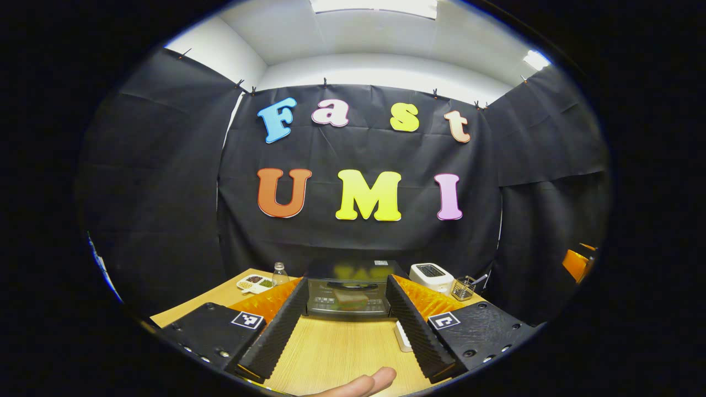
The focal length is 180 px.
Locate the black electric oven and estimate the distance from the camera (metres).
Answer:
(347, 275), 0.470 metres

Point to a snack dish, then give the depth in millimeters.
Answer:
(255, 283), 611 millimeters

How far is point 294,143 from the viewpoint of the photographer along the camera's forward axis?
92.2 centimetres

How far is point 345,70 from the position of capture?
995mm

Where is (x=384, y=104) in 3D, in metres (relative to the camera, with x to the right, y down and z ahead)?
(0.219, -0.718, 0.957)

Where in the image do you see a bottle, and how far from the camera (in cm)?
(280, 274), 46.6 cm

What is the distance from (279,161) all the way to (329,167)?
0.963 ft

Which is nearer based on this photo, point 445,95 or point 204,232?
point 204,232

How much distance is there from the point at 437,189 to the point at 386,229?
1.240 feet

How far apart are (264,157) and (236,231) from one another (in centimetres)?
51.3

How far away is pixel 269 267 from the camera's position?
846 millimetres

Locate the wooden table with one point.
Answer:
(342, 353)

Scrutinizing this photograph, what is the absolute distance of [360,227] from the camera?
878 mm

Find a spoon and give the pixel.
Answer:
(480, 279)

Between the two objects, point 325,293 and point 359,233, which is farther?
point 359,233

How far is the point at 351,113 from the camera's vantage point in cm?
94.6

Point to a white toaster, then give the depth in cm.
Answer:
[432, 275], 51.0 cm

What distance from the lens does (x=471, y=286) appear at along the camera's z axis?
50.9 centimetres

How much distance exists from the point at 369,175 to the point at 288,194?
44.7cm

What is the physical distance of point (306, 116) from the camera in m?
0.939

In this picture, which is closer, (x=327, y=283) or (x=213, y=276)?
(x=327, y=283)

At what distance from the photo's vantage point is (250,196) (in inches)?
34.33

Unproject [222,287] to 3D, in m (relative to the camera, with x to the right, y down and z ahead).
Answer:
(-0.538, 0.403, 0.504)
